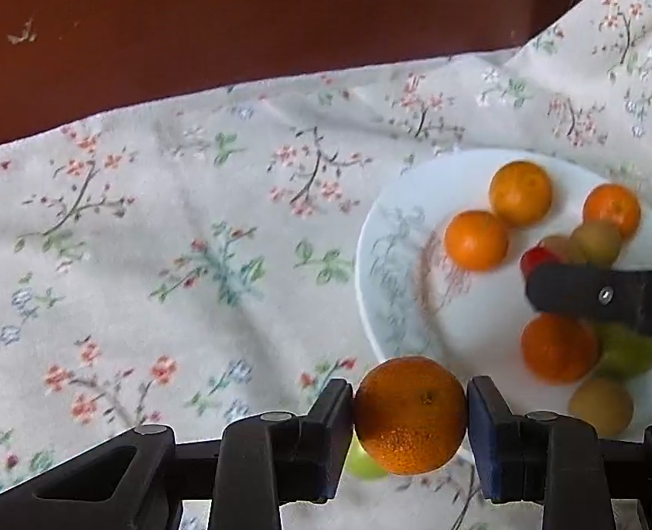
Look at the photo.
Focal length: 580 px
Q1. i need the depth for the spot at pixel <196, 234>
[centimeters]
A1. It's about 26.4 centimeters away.

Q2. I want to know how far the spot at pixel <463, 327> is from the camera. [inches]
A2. Its depth is about 9.7 inches.

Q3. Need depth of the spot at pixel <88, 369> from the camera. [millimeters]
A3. The camera is 214 millimeters from the spot at pixel <88, 369>.

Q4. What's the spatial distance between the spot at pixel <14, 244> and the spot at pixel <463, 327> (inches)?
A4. I get 8.3 inches.

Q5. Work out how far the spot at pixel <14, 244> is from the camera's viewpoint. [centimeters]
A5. Close to 24.3 centimeters.

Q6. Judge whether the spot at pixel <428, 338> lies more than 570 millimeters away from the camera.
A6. No

